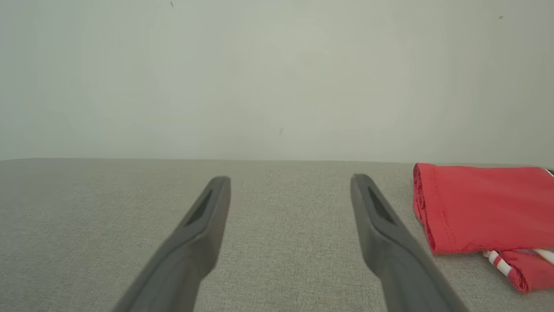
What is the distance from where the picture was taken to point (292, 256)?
0.267 meters

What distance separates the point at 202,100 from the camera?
636 mm

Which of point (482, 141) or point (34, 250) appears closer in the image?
point (34, 250)

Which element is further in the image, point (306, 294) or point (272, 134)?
point (272, 134)

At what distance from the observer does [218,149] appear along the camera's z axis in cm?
66.9

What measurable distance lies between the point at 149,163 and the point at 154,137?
206 millimetres

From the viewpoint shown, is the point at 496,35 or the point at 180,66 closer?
the point at 496,35

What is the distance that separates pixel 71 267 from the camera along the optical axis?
0.281 m

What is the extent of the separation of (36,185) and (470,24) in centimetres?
71.7

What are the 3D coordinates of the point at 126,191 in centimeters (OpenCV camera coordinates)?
(-19.4, 4.7, 40.5)

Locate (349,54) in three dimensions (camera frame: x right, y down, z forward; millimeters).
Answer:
(131, -183, 545)

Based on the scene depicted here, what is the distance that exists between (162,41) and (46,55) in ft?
0.898

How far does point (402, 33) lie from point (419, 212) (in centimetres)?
35.0

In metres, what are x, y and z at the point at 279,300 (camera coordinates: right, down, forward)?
(0.002, 0.111, 0.227)

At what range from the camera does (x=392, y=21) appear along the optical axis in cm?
51.2

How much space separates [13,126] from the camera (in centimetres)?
75.6

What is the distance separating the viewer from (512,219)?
0.248 m

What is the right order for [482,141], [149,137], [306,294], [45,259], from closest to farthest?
[306,294] < [45,259] < [482,141] < [149,137]

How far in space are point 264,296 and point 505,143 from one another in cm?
55.3

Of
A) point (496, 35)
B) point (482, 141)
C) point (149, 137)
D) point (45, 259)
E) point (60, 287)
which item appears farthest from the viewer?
point (149, 137)

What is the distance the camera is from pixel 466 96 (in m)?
0.525

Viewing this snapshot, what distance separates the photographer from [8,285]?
269 millimetres

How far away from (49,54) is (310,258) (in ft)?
2.347
